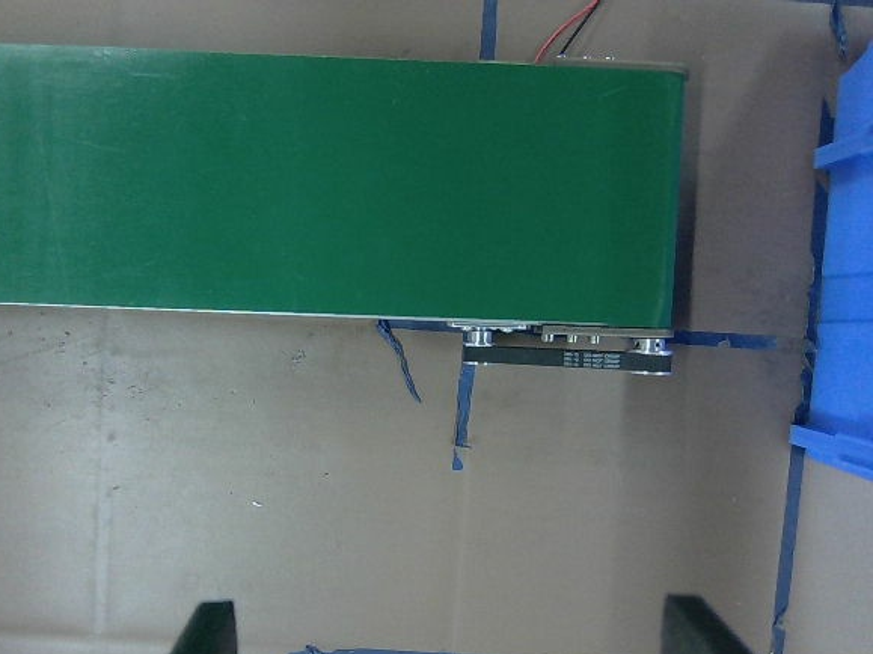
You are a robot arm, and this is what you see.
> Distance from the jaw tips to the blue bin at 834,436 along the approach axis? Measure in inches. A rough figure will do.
roughly 11 inches
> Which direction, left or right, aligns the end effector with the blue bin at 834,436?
right
